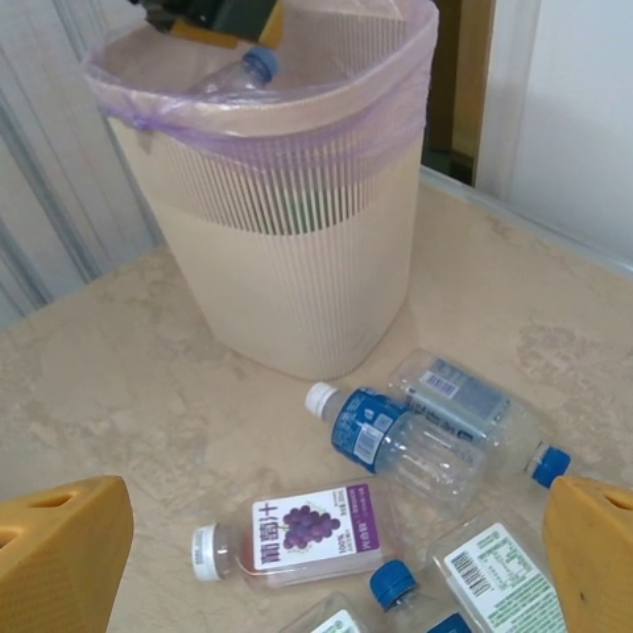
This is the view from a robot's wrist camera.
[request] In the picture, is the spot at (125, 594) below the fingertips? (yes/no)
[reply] yes
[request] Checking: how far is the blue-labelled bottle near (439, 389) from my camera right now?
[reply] roughly 0.454 meters
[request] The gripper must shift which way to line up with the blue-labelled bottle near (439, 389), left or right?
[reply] right
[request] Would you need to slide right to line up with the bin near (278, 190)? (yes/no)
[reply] no
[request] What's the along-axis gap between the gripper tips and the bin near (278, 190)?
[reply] roughly 0.281 meters
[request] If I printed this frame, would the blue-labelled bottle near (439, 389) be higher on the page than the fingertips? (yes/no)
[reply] yes
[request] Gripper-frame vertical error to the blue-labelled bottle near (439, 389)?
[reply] down 0.191 meters
